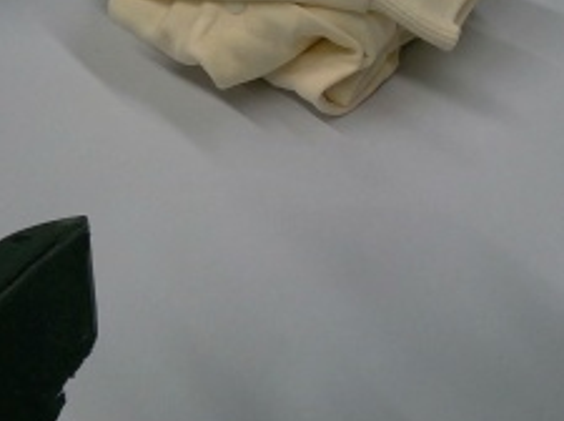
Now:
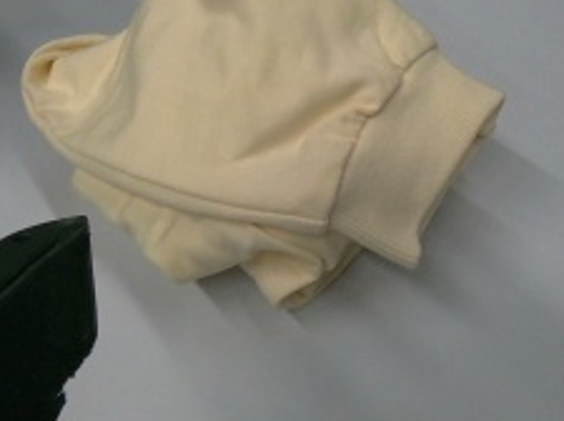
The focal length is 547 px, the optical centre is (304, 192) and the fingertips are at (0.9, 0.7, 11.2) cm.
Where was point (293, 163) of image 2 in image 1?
out of view
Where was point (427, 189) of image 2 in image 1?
out of view
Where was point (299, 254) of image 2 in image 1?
[341, 37]
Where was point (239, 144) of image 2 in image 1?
out of view
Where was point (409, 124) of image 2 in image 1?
out of view
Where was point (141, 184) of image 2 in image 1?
out of view
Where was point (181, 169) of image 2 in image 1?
out of view
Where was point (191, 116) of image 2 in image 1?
out of view
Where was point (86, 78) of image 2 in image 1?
out of view
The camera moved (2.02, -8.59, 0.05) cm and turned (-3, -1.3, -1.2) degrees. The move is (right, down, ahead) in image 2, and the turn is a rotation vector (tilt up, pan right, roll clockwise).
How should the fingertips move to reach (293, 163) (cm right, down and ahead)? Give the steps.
Match in image 1: out of view, so can't triangulate
Estimated depth ≈ 18.5 cm
Right of the camera = (x - centre x) * depth / focal length = (293 - 304) * 18.5 / 547 = -0.4 cm
Down from the camera = (y - centre y) * depth / focal length = (163 - 192) * 18.5 / 547 = -1.0 cm
Offset = (right, down, depth) - fingertips = (-0.4, -1.0, 18.5) - (0.9, 0.7, 11.2) = (-1.3, -1.7, 7.3) cm
Is that point where the fingertips would close? no
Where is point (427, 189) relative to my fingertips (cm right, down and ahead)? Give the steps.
Match in image 1: out of view, so can't triangulate
Estimated depth ≈ 19.6 cm
Right of the camera = (x - centre x) * depth / focal length = (427 - 304) * 19.6 / 547 = 4.4 cm
Down from the camera = (y - centre y) * depth / focal length = (189 - 192) * 19.6 / 547 = -0.1 cm
Offset = (right, down, depth) - fingertips = (4.4, -0.1, 19.6) - (0.9, 0.7, 11.2) = (3.5, -0.8, 8.4) cm
Is that point where the fingertips would close? no
